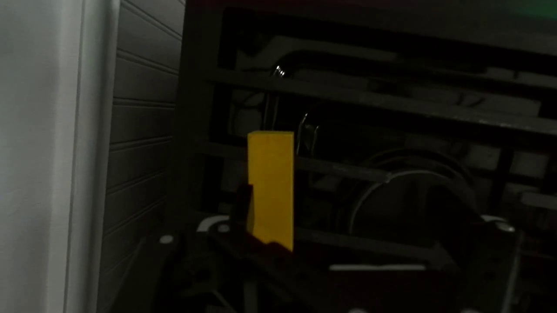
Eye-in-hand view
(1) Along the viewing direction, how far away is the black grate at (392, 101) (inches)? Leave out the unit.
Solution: 8.2
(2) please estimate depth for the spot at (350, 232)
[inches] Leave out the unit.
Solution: 10.3
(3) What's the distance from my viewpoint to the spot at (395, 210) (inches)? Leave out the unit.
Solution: 10.2
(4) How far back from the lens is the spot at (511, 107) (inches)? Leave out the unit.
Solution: 9.0
